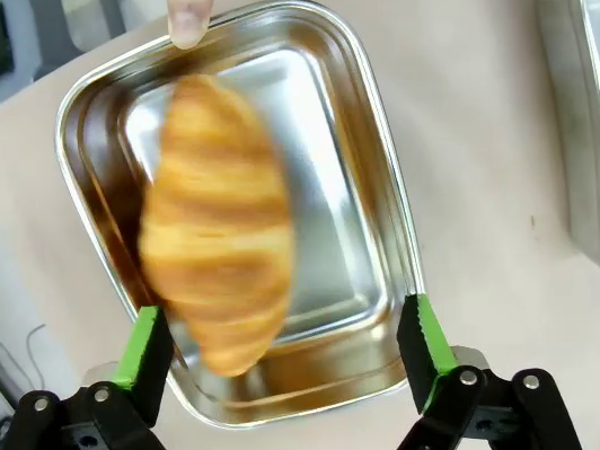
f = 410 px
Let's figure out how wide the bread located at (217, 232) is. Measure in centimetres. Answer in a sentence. The bread located at (217, 232) is roughly 6.3cm across.
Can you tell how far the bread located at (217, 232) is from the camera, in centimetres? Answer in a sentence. Measured from the camera, the bread located at (217, 232) is 15.6cm away.
